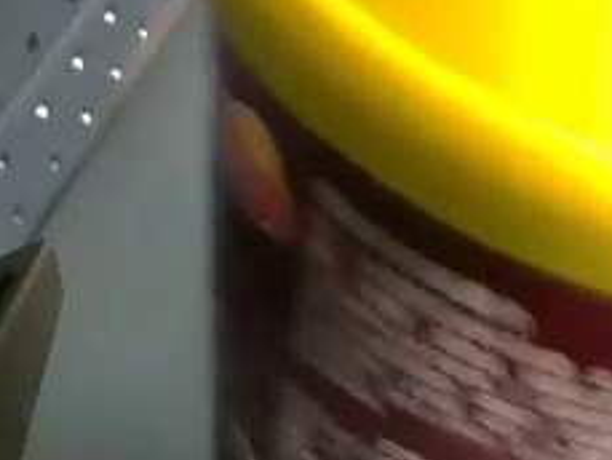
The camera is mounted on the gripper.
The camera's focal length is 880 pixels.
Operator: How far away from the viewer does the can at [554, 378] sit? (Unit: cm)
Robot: It's roughly 5.6 centimeters from the lens.
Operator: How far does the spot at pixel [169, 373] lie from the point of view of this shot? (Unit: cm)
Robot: Estimated at 26.1 centimeters.
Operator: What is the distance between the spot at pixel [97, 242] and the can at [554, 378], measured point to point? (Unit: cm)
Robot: Roughly 25.3 centimeters in a straight line.
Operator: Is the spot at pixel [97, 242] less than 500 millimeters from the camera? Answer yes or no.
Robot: Yes.
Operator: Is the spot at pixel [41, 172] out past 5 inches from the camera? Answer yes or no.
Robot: Yes.
